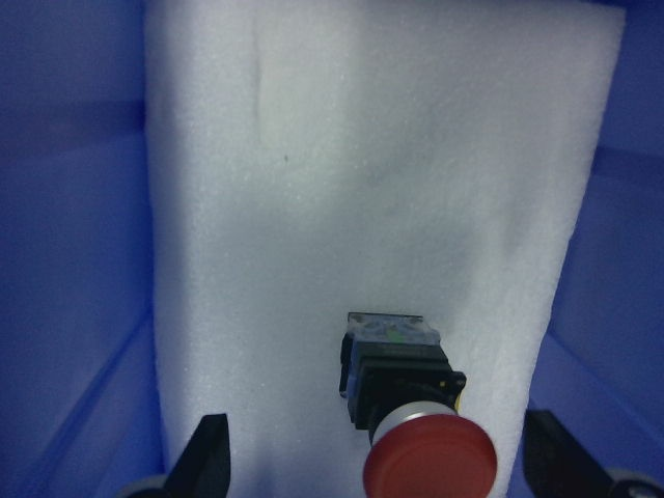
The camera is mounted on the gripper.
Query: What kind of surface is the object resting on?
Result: It is resting on a soft-looking white padded sheet inside a blue container.
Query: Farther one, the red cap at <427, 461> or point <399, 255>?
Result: Point <399, 255>.
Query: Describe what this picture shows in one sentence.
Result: A push-button switch with a round red top and a black body lies on white padding in a blue bin, with dark gripper fingers at the bottom edge of the view.
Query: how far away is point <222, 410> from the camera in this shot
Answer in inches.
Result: 8.2in.
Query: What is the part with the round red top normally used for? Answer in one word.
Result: Pressing
